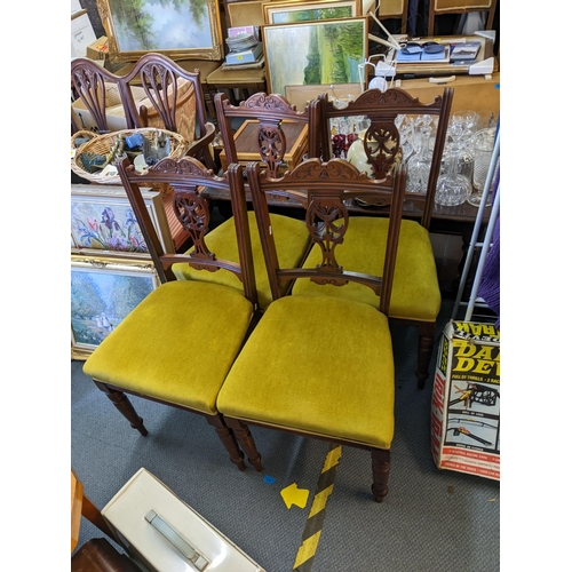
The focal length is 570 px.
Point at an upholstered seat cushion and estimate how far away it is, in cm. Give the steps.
Pixel: (316, 370)
Edges: (233, 365), (391, 376)
Size in the image = √((391 - 233)² + (376 - 365)²) = 158 px
Physical size ≈ 41.2 cm
Distance from the camera = focal length × physical size / size in the image = 570 × 41.2 / 158 = 148.6 cm
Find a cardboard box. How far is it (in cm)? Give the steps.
Pixel: (467, 400)
Edges: (467, 471), (468, 322)
Size in the image = √((468 - 467)² + (471 - 322)²) = 149 px
Physical size ≈ 41.4 cm
Distance from the camera = focal length × physical size / size in the image = 570 × 41.4 / 149 = 158.4 cm
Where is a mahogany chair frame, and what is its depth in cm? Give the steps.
Pixel: (326, 233)
Edges: (330, 161), (378, 501)
Size in the image = √((378 - 330)² + (501 - 161)²) = 343 px
Physical size ≈ 88.9 cm
Distance from the camera = focal length × physical size / size in the image = 570 × 88.9 / 343 = 147.7 cm
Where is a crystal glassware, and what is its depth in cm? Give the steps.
Pixel: (452, 176)
Edges: (451, 206), (457, 122)
Size in the image = √((457 - 451)² + (206 - 122)²) = 84 px
Physical size ≈ 28.1 cm
Distance from the camera = focal length × physical size / size in the image = 570 × 28.1 / 84 = 190.7 cm
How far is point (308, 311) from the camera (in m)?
1.639
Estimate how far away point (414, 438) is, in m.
1.835
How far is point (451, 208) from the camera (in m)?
1.897
